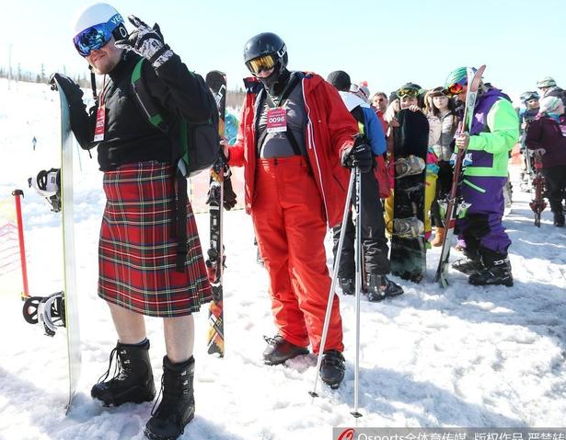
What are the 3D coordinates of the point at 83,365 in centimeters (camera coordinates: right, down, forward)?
(-135, 99, 279)

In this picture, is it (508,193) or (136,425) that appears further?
(508,193)

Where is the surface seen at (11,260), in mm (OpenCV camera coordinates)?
(-2105, 318, 3212)

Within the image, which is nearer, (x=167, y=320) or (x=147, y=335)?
(x=167, y=320)

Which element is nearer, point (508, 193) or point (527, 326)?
point (527, 326)

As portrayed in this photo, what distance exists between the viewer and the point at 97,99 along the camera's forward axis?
2.32 m

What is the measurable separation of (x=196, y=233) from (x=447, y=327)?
2.48m

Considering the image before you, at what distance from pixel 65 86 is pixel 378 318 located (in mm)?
2954

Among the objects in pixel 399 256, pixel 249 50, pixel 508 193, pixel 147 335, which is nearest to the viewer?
pixel 249 50

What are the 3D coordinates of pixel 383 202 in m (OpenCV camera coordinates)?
(1.20, -0.20, 4.92)

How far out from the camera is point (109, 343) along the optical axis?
311 centimetres

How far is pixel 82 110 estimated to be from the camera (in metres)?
2.36

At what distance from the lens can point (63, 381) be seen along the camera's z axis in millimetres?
2601

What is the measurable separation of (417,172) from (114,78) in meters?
3.26

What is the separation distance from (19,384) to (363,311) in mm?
2681

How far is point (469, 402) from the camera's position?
99.8 inches

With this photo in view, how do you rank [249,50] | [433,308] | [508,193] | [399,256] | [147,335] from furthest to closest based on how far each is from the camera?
[508,193]
[399,256]
[433,308]
[147,335]
[249,50]

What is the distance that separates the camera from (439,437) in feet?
7.41

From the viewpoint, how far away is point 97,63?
2135 millimetres

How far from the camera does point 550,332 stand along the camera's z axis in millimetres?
3404

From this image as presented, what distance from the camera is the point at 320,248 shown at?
9.04 ft

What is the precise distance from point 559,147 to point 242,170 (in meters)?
5.74

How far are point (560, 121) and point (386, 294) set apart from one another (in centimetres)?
549
